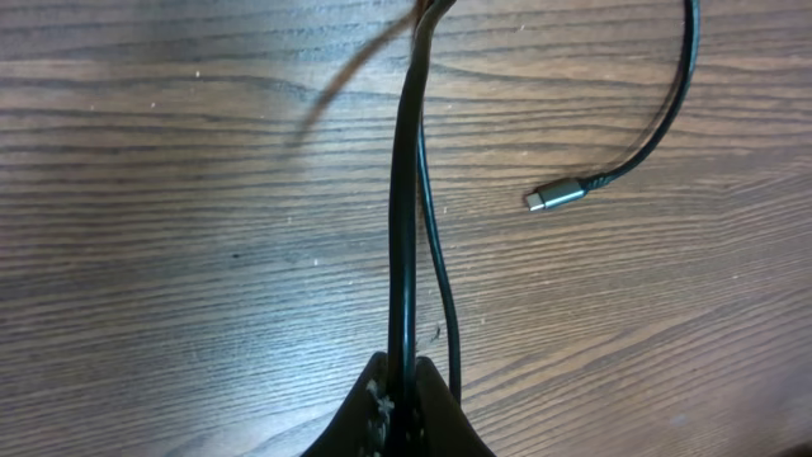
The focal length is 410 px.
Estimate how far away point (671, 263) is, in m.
0.260
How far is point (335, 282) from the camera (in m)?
0.191
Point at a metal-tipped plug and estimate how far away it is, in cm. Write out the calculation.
Position in the image: (560, 192)
Opposite edges: (527, 203), (580, 185)
Apparent size = √((580 - 527)² + (203 - 185)²) = 56 px
Actual size ≈ 2.9 cm
Depth = focal length · actual size / apparent size = 410 · 2.9 / 56 = 21.2 cm
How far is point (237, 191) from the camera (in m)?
0.166
